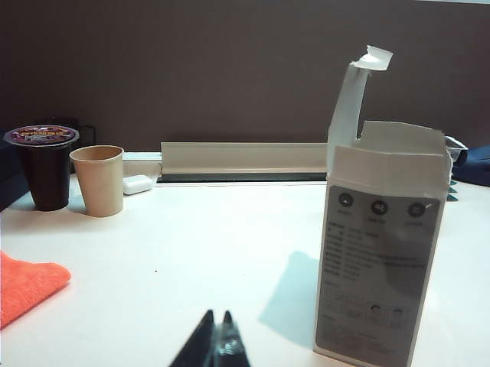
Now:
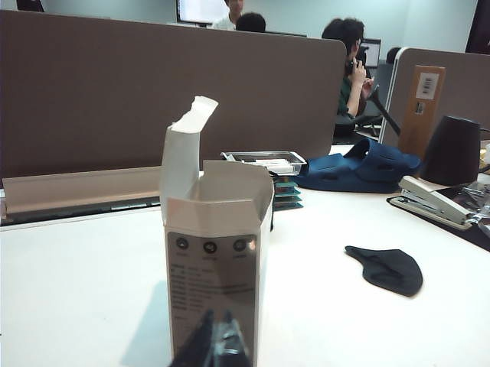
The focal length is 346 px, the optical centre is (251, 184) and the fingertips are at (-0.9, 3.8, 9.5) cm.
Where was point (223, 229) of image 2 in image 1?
[400, 188]
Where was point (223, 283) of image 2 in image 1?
[388, 252]
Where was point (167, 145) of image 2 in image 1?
[345, 84]
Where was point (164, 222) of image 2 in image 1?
[329, 174]
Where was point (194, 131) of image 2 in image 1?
[376, 69]
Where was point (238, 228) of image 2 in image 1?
[419, 189]
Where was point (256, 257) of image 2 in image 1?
[434, 227]
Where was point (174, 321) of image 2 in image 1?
[324, 286]
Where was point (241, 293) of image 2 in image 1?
[408, 268]
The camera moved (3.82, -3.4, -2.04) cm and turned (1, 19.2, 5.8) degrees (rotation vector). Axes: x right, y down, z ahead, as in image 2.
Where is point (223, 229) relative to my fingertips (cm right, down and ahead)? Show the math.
Match in image 1: (400, 188)
Lens distortion: small
With the camera's turn undone = (400, 188) rotated by (-1, -19.2, -5.8) degrees = (276, 185)
Shift in x = 276 - 223 = 53 px
Pixels from centre = 276 - 251 = 25 px
Depth = (focal length * move right - pixels from centre * move ahead) / shift = (346 * 3.82 - 25 * (-2.04)) / 53 = (1321.72 - (-51)) / 53 = 1372.72 / 53 = 25.9 cm
Right of the camera = (x - centre x) * depth / focal length = (223 - 251) * 25.9 / 346 = -2.1 cm
Down from the camera = (y - centre y) * depth / focal length = (229 - 184) * 25.9 / 346 = 3.4 cm
Offset = (right, down, depth) - fingertips = (-2.1, 3.4, 25.9) - (-0.9, 3.8, 9.5) = (-1.2, -0.4, 16.4) cm
Between the fingers? no
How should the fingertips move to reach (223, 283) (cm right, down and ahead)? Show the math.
Match in image 1: (388, 252)
Lens distortion: small
With the camera's turn undone = (388, 252) rotated by (-1, -19.2, -5.8) degrees = (272, 246)
Shift in x = 272 - 223 = 49 px
Pixels from centre = 272 - 251 = 21 px
Depth = (focal length * move right - pixels from centre * move ahead) / shift = (346 * 3.82 - 21 * (-2.04)) / 49 = (1321.72 - (-42.84)) / 49 = 1364.56 / 49 = 27.8 cm
Right of the camera = (x - centre x) * depth / focal length = (223 - 251) * 27.8 / 346 = -2.2 cm
Down from the camera = (y - centre y) * depth / focal length = (283 - 184) * 27.8 / 346 = 8.0 cm
Offset = (right, down, depth) - fingertips = (-2.2, 8.0, 27.8) - (-0.9, 3.8, 9.5) = (-1.3, 4.2, 18.3) cm
Between the fingers? no
